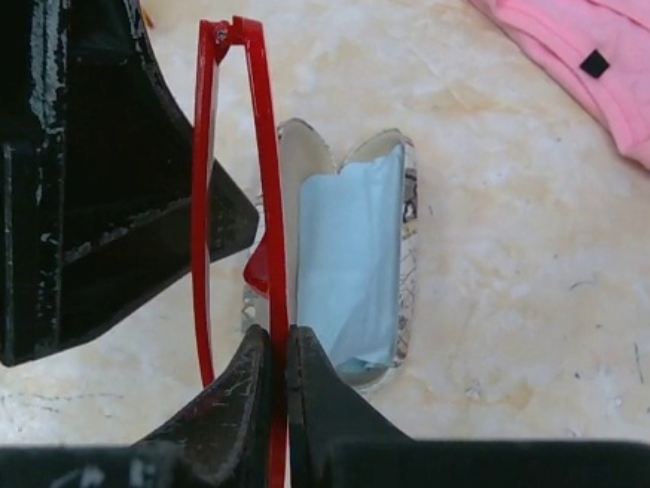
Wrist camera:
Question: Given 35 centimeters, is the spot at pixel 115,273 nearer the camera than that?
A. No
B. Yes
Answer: B. Yes

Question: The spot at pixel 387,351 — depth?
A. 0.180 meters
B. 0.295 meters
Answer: B. 0.295 meters

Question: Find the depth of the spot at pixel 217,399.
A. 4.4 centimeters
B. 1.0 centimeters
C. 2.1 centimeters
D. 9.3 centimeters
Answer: D. 9.3 centimeters

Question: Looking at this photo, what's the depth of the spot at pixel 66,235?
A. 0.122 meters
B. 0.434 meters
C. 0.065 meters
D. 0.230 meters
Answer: A. 0.122 meters

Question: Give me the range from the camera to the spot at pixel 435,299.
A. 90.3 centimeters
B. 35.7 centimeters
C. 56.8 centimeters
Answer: B. 35.7 centimeters

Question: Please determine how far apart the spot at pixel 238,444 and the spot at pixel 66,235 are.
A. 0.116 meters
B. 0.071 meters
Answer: B. 0.071 meters

